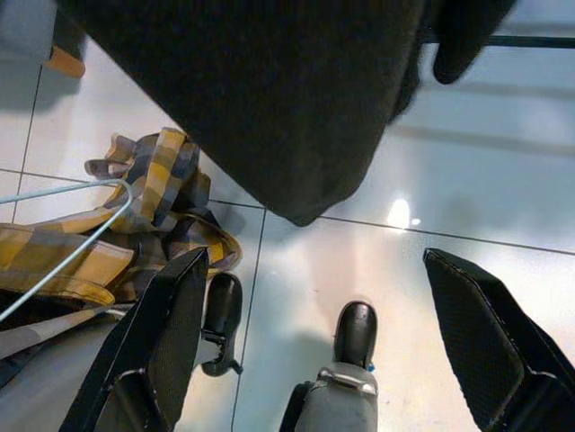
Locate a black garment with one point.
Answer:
[270, 90]

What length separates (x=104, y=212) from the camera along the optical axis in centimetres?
45.0

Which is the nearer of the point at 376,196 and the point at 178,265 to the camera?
the point at 178,265

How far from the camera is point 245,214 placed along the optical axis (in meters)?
0.710

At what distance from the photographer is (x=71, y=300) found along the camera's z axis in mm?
407

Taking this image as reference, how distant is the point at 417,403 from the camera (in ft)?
2.046

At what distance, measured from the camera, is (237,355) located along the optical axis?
0.689 m

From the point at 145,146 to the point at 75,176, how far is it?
9.41 inches

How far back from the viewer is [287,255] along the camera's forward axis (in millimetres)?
688

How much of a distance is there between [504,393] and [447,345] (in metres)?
0.029

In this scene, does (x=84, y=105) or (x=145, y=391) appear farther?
(x=84, y=105)

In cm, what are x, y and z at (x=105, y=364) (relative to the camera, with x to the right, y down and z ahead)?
(-3.4, 3.0, 6.9)

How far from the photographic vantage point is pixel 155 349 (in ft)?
0.238

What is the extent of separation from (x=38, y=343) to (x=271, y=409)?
0.473m

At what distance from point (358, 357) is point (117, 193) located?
0.474 m

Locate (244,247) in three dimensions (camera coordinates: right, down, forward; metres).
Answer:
(-0.078, 0.073, 0.705)

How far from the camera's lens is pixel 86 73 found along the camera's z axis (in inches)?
31.51

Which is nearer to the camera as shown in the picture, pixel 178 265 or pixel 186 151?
pixel 178 265
